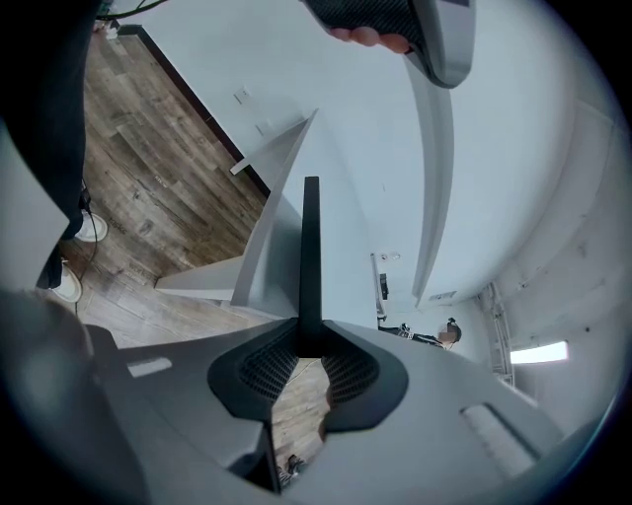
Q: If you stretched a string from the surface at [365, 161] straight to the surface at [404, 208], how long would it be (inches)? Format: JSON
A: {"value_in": 22.3}
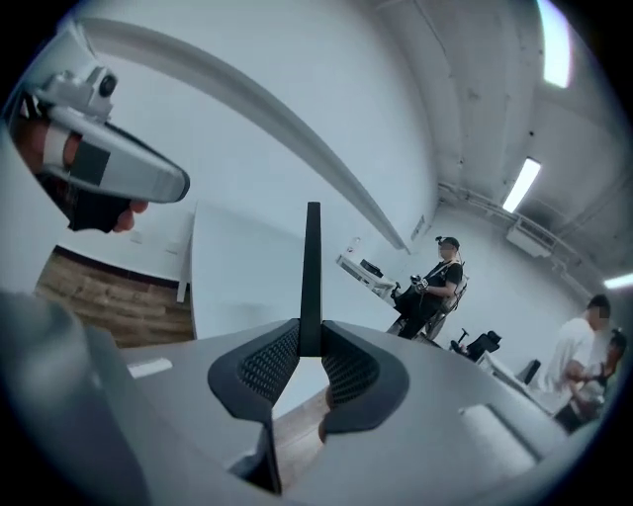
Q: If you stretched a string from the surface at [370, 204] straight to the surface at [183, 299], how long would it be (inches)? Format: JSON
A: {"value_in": 79.0}
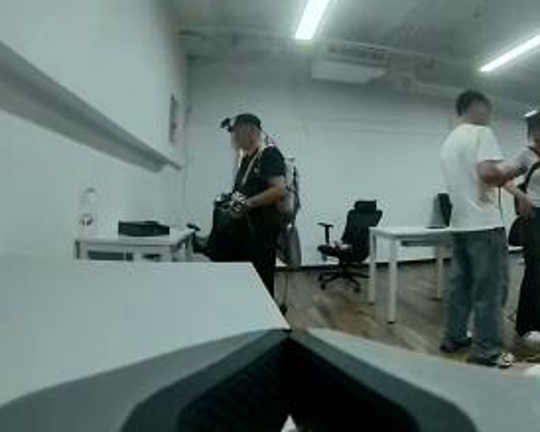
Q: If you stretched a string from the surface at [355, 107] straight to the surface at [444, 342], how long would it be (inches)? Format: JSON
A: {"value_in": 132.0}
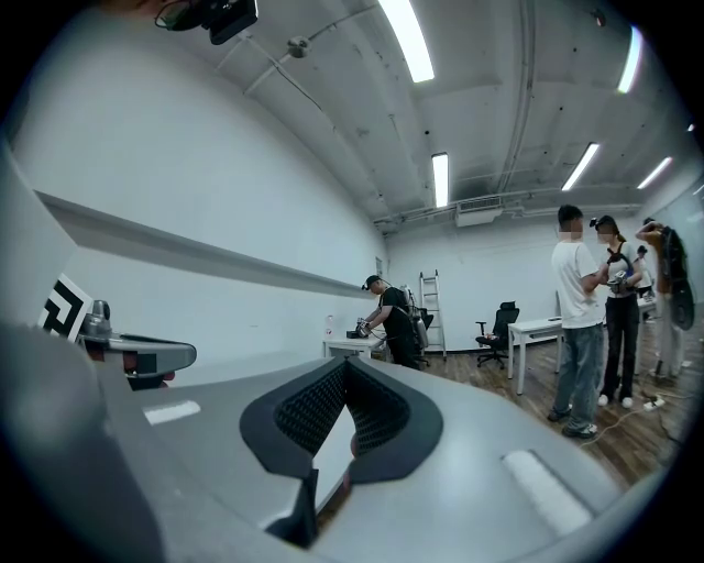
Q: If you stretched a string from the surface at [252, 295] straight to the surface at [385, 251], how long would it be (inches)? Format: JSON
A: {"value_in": 128.2}
